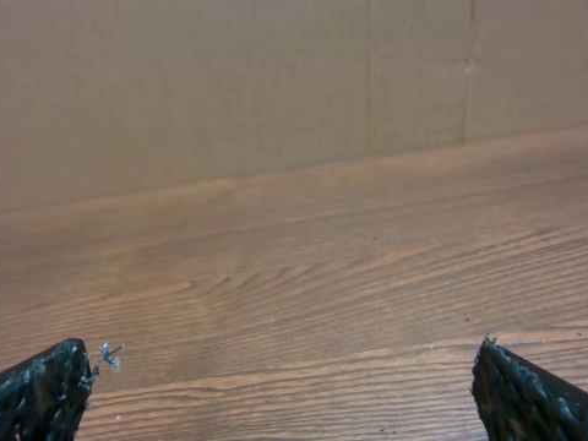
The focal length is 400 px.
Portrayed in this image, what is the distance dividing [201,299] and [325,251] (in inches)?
5.27

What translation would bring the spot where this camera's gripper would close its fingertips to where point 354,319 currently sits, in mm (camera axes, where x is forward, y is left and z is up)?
(236, -53, -48)

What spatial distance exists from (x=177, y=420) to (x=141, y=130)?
0.435m

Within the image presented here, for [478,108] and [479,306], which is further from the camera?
[478,108]

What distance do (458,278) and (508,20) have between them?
1.356 feet

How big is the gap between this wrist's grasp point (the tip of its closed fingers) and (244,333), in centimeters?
24.6

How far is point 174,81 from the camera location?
0.552 m

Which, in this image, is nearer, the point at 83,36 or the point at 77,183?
the point at 83,36

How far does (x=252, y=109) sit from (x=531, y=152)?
0.397m

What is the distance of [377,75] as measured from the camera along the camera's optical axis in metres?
0.573

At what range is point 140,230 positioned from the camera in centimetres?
50.8

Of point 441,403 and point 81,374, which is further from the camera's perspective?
point 441,403

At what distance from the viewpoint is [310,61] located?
0.556 meters

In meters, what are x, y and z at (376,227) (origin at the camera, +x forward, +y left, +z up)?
(0.444, -0.091, -0.008)

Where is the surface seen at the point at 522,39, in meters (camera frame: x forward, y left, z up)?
(0.568, -0.325, 0.257)

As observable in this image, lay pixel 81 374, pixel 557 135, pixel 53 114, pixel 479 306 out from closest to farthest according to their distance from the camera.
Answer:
pixel 81 374 → pixel 479 306 → pixel 53 114 → pixel 557 135

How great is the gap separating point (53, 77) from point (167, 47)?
0.537 ft

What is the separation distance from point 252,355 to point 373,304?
0.110 m

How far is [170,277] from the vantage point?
412mm

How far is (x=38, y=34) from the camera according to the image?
50.9cm

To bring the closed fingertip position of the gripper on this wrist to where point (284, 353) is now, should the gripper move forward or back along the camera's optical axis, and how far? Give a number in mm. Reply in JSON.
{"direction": "forward", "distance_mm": 212}

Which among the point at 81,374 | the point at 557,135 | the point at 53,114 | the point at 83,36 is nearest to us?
the point at 81,374

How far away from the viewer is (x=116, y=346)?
13.20 inches

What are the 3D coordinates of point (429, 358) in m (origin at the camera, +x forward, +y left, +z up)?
(0.289, -0.098, -0.100)

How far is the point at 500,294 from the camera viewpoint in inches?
13.17

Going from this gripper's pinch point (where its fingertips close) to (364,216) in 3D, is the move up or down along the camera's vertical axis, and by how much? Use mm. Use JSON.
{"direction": "up", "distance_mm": 39}

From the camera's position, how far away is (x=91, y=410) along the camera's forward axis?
283 mm
